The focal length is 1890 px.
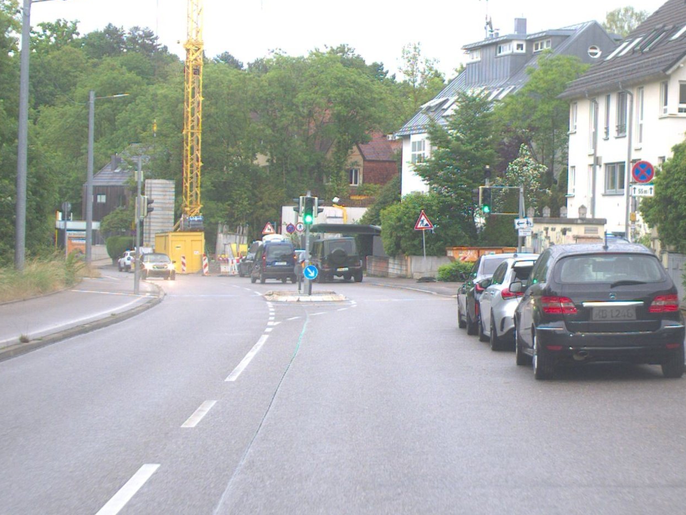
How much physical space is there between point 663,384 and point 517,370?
3.11 m

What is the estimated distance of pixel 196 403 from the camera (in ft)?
63.2

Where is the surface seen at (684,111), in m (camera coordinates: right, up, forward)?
(12.58, 5.35, 69.51)

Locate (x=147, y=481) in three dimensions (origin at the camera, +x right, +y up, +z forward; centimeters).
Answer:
(-134, -152, 1292)

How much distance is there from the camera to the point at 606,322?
21.6 metres

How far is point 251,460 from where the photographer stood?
1418 centimetres

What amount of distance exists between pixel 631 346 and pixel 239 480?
384 inches

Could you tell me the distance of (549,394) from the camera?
2028 centimetres

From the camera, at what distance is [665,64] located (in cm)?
7242

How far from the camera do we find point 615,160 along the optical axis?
7849 centimetres

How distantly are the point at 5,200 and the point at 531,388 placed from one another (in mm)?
36071

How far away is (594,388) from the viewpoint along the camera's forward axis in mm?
20818

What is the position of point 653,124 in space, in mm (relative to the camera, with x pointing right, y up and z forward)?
(12142, 5170, 73678)

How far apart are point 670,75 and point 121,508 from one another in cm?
6128

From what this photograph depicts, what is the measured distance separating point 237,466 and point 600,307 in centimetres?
891

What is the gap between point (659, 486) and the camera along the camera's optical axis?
40.8 ft

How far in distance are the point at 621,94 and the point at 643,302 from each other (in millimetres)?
57547

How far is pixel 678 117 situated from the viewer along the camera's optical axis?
70.3 m
